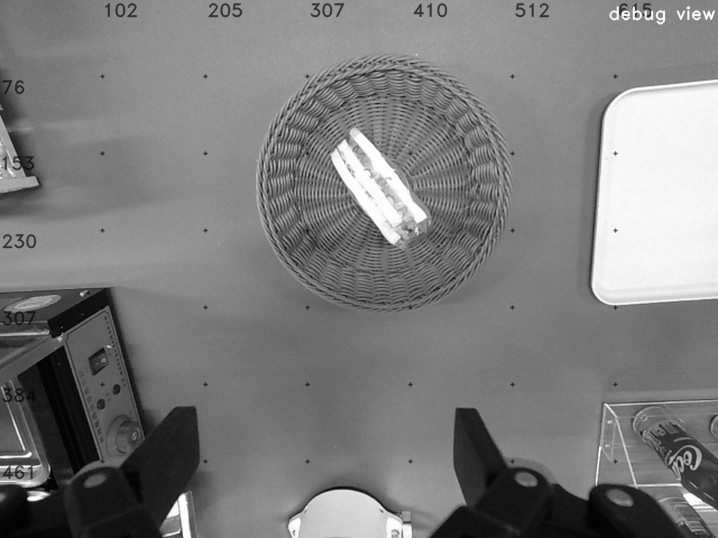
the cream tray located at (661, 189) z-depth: 0.530 m.
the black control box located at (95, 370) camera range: 0.587 m.
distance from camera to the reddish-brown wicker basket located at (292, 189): 0.550 m.
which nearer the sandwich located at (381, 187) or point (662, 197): The sandwich located at (381, 187).
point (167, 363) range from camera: 0.656 m.
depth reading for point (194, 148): 0.553 m.
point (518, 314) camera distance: 0.595 m.
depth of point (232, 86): 0.527 m.
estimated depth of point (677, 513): 0.654 m.
